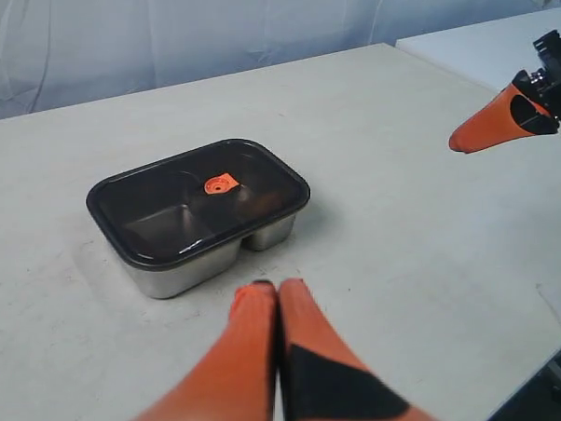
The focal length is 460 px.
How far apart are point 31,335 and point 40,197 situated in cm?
19.4

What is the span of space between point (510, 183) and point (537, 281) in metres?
0.194

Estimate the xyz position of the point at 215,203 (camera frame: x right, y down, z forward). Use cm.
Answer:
(-6.8, -0.7, 47.7)

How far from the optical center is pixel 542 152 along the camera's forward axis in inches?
29.90

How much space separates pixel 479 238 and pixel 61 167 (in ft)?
1.771

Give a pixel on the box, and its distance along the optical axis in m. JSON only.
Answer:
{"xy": [176, 276], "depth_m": 0.431}

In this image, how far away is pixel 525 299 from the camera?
50.8cm

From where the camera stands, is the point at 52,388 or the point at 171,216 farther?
the point at 171,216

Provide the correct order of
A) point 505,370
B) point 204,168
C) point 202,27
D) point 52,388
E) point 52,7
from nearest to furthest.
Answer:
1. point 52,388
2. point 505,370
3. point 204,168
4. point 52,7
5. point 202,27

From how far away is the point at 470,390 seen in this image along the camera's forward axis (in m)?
0.419

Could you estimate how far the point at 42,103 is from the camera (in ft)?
2.409

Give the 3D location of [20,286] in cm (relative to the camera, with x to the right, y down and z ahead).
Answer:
(-25.4, 7.4, 45.2)

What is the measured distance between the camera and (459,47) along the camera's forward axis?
102.9cm

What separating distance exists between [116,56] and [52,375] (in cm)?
54.4

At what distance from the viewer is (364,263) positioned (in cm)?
52.7

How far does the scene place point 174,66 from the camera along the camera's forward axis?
0.825 m

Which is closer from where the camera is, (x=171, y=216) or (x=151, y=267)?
(x=151, y=267)

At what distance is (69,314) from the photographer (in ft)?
1.425
